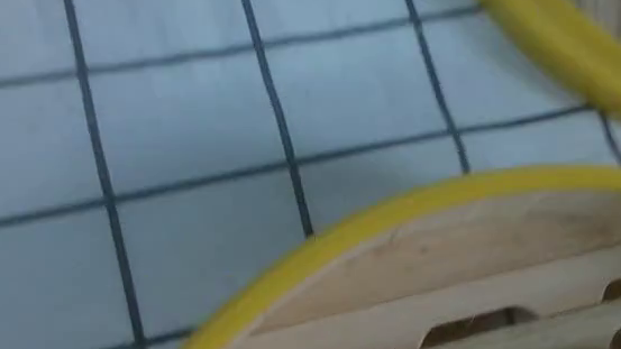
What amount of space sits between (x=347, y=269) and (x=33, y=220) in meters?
0.085

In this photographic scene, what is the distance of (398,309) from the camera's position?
232mm

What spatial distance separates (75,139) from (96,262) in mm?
33

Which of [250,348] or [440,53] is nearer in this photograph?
[250,348]

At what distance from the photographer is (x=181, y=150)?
0.274 metres

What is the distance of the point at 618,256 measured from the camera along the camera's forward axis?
0.783 feet

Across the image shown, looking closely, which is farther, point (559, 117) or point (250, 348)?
point (559, 117)

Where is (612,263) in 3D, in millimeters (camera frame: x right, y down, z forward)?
(73, 22, 238)

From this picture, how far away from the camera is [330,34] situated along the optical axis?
0.945 ft

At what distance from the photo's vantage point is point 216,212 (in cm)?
26.9

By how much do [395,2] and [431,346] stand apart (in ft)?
0.350

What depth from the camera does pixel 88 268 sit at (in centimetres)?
26.3

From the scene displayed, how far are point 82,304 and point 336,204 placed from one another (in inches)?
2.66

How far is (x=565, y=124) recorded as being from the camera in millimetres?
287

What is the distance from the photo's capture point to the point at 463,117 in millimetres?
285

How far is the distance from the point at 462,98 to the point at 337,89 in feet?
0.117

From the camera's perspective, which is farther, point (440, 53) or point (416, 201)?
point (440, 53)

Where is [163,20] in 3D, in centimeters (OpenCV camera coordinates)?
(-3.9, -4.2, 28.6)

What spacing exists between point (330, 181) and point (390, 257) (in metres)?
0.049

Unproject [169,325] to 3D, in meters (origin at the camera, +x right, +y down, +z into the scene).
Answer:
(-0.034, 0.038, 0.260)

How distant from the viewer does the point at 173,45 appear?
0.932ft
